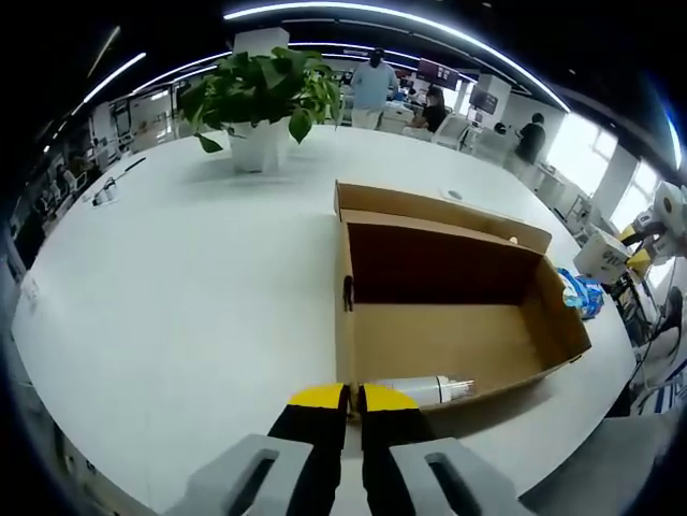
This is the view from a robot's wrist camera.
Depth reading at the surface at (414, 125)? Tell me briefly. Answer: It's roughly 222.1 cm from the lens.
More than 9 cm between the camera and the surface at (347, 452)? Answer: Yes.
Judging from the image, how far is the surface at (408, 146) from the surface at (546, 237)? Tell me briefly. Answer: About 67.5 cm apart.
